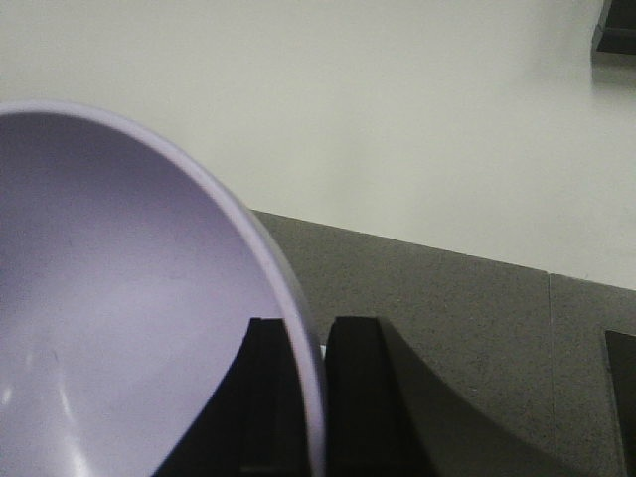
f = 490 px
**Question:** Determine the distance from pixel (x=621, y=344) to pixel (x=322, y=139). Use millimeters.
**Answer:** 457 mm

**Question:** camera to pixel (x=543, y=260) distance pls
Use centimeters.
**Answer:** 69.2 cm

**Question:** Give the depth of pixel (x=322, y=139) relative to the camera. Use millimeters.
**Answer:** 727 mm

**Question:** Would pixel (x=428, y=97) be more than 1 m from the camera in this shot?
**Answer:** nope

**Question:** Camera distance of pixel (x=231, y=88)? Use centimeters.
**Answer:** 74.3 cm

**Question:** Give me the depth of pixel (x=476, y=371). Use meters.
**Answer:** 0.536 m

